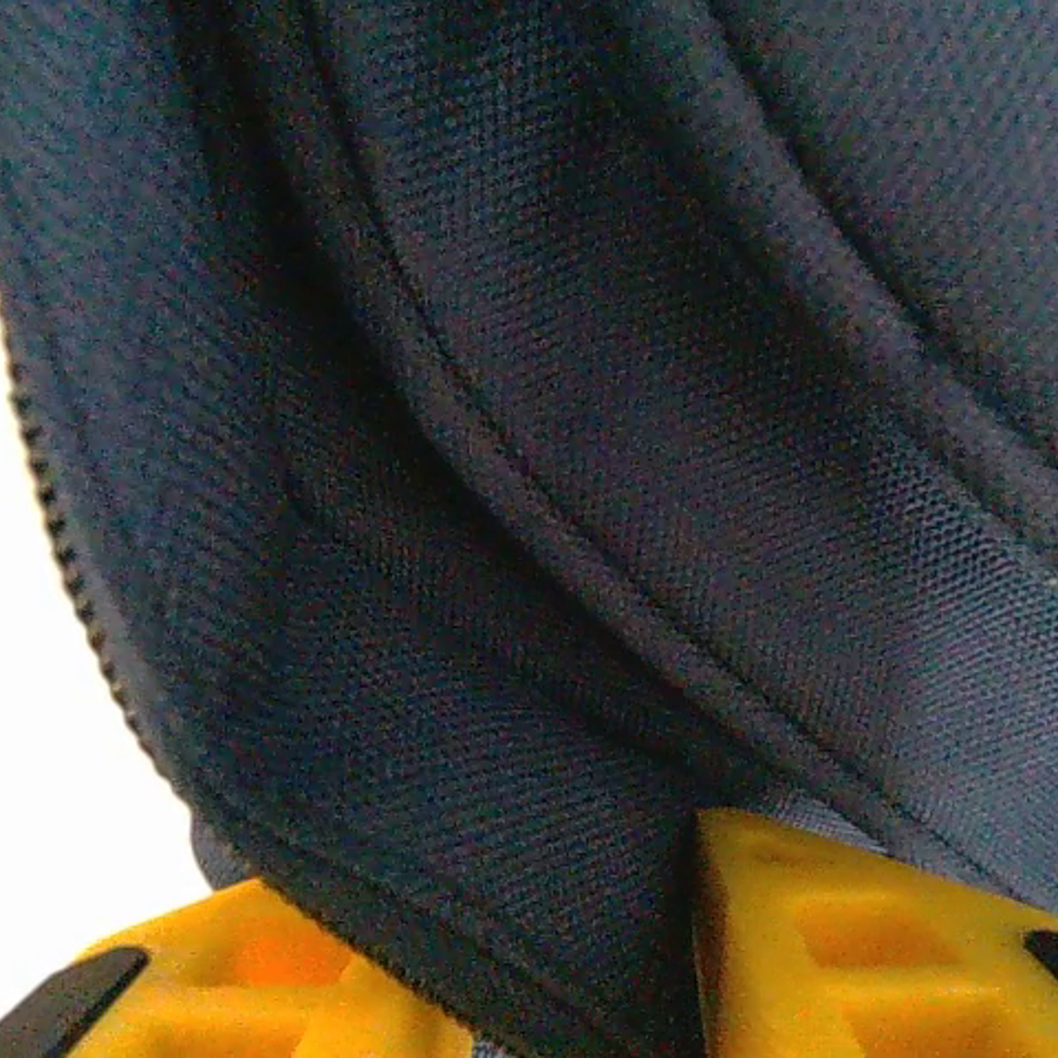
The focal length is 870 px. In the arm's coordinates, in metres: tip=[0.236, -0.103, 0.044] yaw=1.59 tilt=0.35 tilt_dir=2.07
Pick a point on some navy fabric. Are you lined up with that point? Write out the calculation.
Navy fabric: at (585, 424)
Going straight down, the gripper lands at: (584, 850)
Offset right in the picture ≈ -0.002 m
Offset up in the picture ≈ 0.047 m
Picture right, in the arm's axes = (cos(yaw), sin(yaw)) = (cos(1.59), sin(1.59)) = (-0.019, 1.000)
Picture up, in the arm's axes = (-sin(yaw), cos(yaw)) = (-1.000, -0.019)
Move = offset right × picture right + offset up × picture up = -0.002 × (-0.019, 1.000) + 0.047 × (-1.000, -0.019) = (-0.047, -0.003) m
Goal = tip + move = (0.236, -0.103) + (-0.047, -0.003) = (0.189, -0.106) m
Length of the move = √((-0.047)² + (-0.003)²) = 0.047 m
Lined up (within 0.02 m)? 0.047 ≥ 0.02, so no
